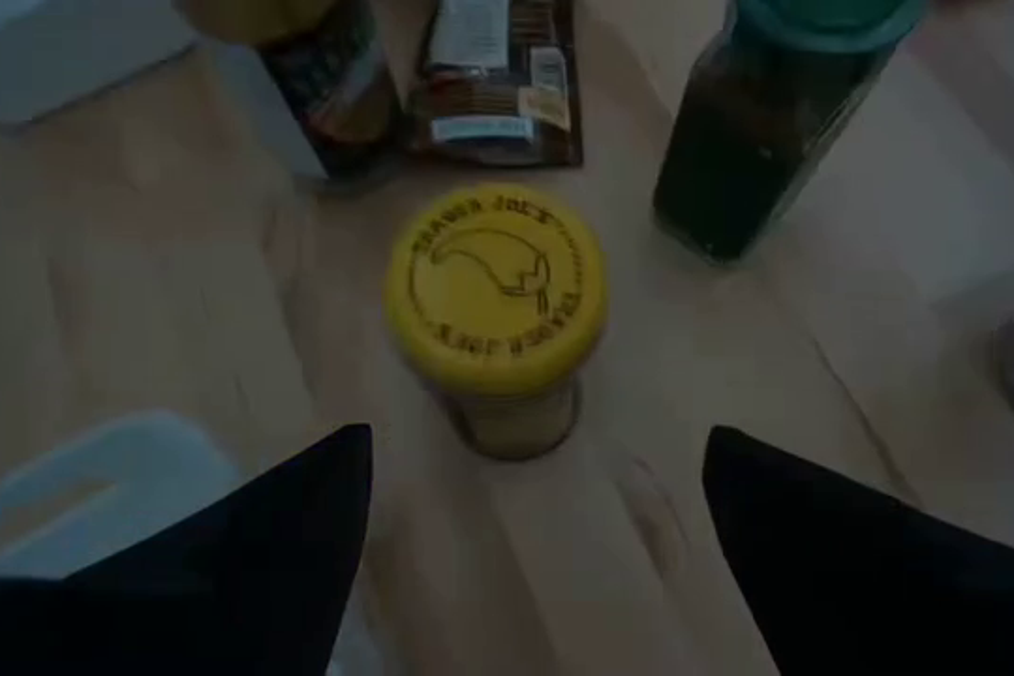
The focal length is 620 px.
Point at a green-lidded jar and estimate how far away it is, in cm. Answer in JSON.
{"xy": [789, 66], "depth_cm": 15.3}
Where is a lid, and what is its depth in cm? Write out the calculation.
Pixel: (496, 288)
Edges: (387, 290), (605, 290)
Span in the image = 605 - 387 = 218 px
True span ≈ 4.6 cm
Depth = focal length * true span / span in the image = 620 * 4.6 / 218 = 13.1 cm
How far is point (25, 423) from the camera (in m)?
0.249
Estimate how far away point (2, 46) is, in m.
0.262
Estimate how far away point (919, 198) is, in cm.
24.5
